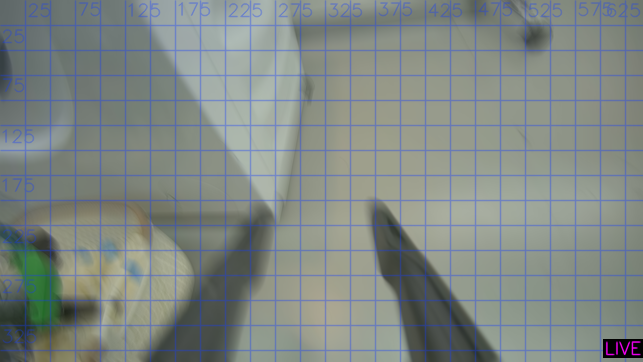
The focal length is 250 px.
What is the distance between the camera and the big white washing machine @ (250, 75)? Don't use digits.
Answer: thirty-three centimetres
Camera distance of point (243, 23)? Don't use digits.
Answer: thirty-one centimetres
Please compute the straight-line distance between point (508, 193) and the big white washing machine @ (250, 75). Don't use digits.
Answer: forty-four centimetres
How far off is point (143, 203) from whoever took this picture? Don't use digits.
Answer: forty centimetres
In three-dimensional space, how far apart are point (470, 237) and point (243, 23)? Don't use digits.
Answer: forty-four centimetres
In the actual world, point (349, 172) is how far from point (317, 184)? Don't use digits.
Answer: seven centimetres
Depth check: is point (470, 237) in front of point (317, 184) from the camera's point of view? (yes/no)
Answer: yes
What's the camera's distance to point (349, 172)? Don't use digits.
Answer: forty-eight centimetres
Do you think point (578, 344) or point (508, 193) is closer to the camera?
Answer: point (578, 344)
